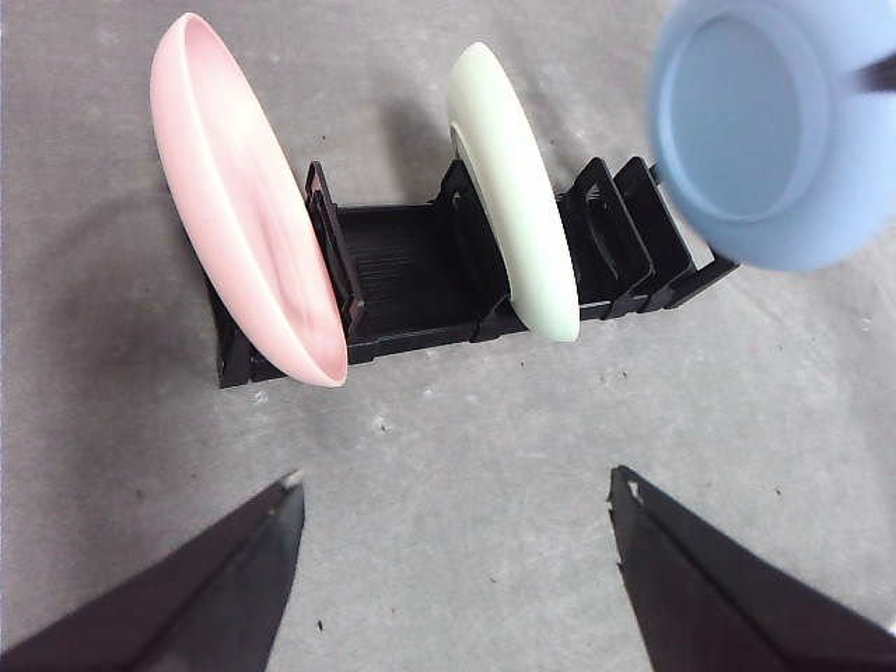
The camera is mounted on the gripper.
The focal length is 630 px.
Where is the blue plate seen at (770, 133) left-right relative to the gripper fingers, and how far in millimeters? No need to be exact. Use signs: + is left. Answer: -179
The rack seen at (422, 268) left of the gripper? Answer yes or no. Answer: Yes.
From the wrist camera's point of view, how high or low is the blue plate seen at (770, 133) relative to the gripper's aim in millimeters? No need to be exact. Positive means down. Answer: -52
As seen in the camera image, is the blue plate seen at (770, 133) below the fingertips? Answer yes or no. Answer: No.
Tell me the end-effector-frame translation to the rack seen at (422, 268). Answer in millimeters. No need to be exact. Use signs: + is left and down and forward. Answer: (29, 50, 370)
